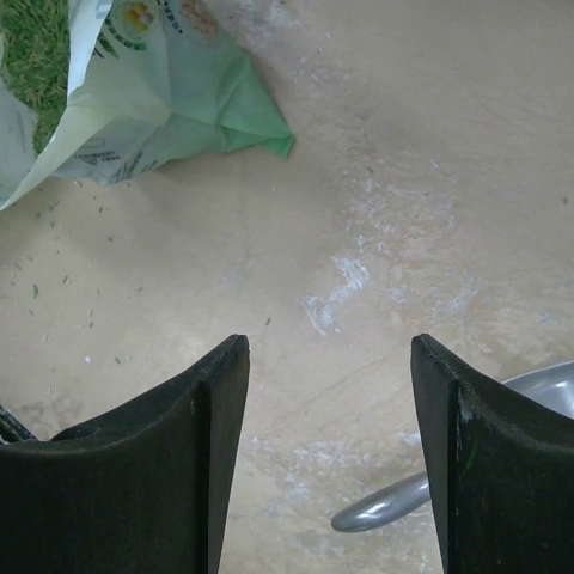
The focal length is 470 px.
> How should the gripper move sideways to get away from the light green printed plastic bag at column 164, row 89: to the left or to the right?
Right.
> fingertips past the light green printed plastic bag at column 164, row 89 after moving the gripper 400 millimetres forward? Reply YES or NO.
YES.
